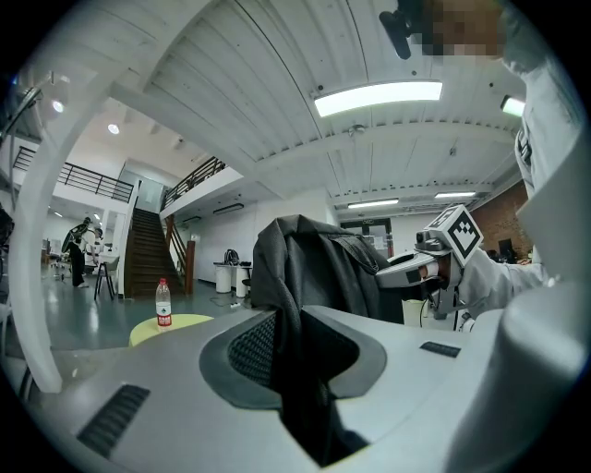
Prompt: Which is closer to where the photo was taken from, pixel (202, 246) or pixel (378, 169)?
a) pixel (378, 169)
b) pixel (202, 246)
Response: a)

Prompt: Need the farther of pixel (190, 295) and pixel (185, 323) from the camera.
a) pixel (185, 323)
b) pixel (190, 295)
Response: b)

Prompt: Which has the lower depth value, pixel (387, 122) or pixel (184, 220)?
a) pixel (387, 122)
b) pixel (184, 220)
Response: a)

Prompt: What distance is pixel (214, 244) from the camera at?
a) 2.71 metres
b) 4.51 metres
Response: b)

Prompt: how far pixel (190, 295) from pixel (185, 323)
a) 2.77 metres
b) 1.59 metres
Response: a)

